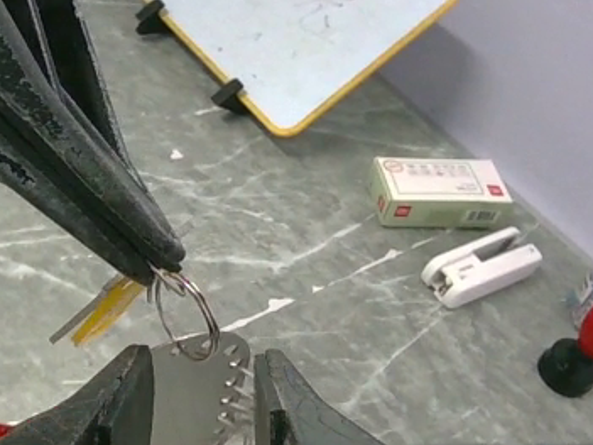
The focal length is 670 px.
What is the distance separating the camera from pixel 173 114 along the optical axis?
63.1 centimetres

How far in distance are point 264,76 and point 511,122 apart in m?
0.25

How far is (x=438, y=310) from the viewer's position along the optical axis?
21.03 inches

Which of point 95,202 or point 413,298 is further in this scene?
point 413,298

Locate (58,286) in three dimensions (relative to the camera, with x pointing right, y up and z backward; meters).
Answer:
(-0.171, -0.046, -0.461)

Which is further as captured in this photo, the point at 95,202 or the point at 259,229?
the point at 259,229

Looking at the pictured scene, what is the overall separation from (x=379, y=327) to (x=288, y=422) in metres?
0.42

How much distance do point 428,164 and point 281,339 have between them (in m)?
0.22

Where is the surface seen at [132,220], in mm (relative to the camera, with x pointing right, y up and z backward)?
(-32, 0, -126)

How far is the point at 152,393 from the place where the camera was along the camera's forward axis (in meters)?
0.14

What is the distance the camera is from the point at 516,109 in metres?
0.67

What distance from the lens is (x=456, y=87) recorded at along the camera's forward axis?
2.357 ft

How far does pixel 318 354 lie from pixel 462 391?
107mm

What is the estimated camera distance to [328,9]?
2.123ft

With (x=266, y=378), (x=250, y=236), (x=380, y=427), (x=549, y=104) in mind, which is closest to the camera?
(x=266, y=378)

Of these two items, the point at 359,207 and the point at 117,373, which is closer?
the point at 117,373

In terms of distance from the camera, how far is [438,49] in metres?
0.72

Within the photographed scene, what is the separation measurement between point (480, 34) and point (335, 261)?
29.0cm

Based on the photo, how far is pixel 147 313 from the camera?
46.3 centimetres

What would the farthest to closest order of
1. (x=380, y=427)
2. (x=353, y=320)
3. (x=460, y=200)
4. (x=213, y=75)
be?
(x=213, y=75) > (x=460, y=200) > (x=353, y=320) > (x=380, y=427)

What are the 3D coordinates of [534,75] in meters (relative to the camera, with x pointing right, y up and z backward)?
(0.217, 0.134, -0.646)

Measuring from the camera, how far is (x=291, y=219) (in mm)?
569

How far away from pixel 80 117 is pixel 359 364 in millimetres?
367
